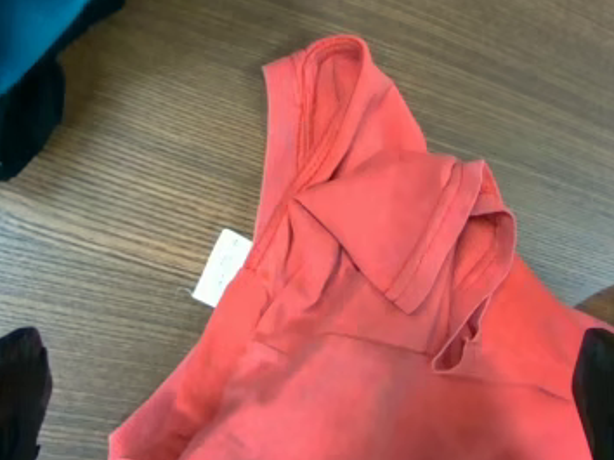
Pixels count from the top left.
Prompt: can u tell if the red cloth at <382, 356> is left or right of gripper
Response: right

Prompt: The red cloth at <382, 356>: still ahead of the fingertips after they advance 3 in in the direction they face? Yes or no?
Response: yes

